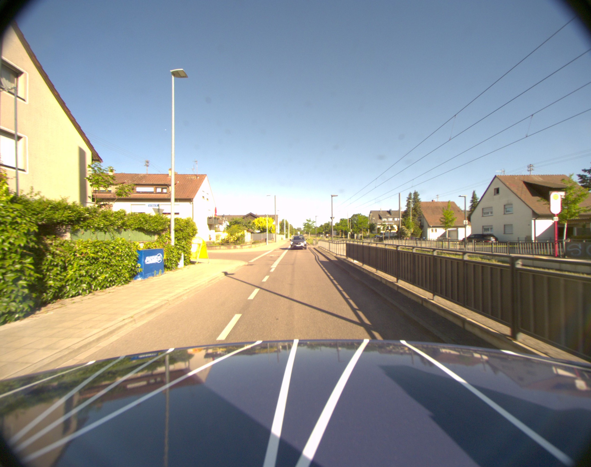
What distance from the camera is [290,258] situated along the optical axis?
15.2 m

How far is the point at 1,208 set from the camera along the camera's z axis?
3.54 meters

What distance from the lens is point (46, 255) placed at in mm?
4400

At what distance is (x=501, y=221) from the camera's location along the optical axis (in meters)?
28.8

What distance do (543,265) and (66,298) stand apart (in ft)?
56.1

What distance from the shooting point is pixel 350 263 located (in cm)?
951

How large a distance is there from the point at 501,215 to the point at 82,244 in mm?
41398

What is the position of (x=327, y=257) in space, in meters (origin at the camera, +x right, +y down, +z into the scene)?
(2.03, 1.41, 13.59)

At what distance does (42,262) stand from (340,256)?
1228cm

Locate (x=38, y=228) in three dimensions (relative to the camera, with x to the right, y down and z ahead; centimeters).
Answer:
(-531, -15, 427)

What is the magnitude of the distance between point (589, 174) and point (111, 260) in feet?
292

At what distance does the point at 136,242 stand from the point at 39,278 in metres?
3.17

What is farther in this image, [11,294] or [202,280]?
[202,280]

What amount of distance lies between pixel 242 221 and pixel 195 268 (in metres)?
43.4

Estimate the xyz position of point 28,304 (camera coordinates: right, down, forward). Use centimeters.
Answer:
(-512, 132, 396)

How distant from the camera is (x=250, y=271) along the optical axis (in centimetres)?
984

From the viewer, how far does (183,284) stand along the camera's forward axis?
22.7 feet

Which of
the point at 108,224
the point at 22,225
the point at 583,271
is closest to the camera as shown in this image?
the point at 22,225

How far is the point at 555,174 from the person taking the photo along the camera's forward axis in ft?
96.1

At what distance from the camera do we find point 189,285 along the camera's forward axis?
22.4ft

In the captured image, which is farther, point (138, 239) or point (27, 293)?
point (138, 239)

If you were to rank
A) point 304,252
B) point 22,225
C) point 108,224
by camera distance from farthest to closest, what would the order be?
point 304,252
point 108,224
point 22,225

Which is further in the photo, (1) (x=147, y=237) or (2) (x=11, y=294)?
(1) (x=147, y=237)
